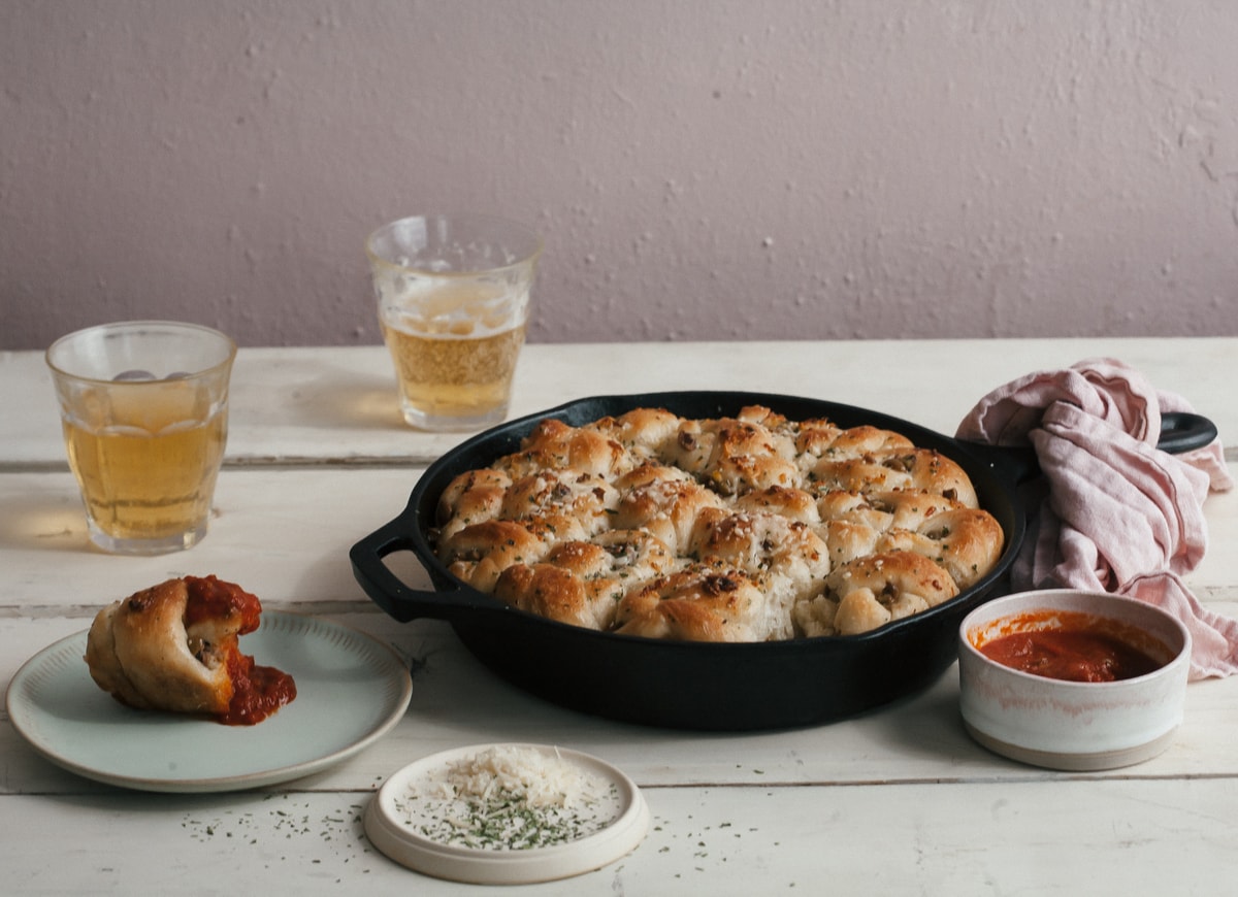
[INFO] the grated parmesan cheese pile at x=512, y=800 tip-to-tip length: 83 millimeters
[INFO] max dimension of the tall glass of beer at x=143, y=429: 115 millimeters
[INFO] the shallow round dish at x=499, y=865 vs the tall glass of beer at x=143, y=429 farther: the tall glass of beer
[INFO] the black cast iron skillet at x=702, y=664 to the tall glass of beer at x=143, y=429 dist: 332 millimeters
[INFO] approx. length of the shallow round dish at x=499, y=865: 108 millimeters
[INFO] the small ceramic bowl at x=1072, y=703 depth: 913 millimeters
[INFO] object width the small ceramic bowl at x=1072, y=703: 91 millimeters
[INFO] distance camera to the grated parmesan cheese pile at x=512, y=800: 894 millimeters
